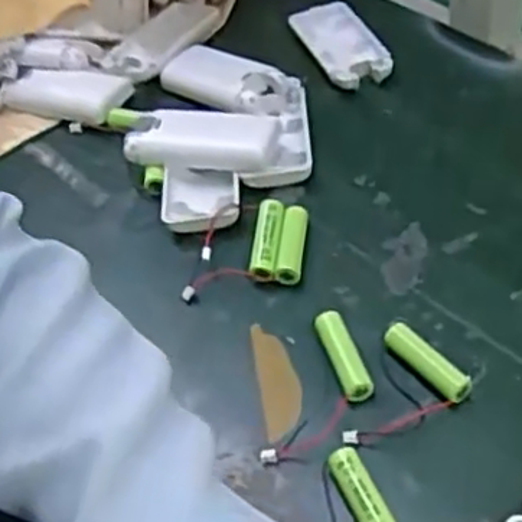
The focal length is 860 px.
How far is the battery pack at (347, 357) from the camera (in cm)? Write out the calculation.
Opposite edges: (324, 311), (364, 403)
True span ≈ 5.0 cm
Apparent span = √((364 - 324)² + (403 - 311)²) = 100 px
Distance from the camera = focal length · true span / apparent span = 860 · 5.0 / 100 = 43.0 cm
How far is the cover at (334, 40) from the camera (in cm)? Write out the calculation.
Opposite edges: (317, 6), (377, 84)
True span ≈ 7.0 cm
Apparent span = √((377 - 317)² + (84 - 6)²) = 98 px
Distance from the camera = focal length · true span / apparent span = 860 · 7.0 / 98 = 61.4 cm
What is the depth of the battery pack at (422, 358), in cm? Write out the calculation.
Opposite edges: (386, 328), (468, 398)
True span ≈ 5.3 cm
Apparent span = √((468 - 386)² + (398 - 328)²) = 108 px
Distance from the camera = focal length · true span / apparent span = 860 · 5.3 / 108 = 42.2 cm
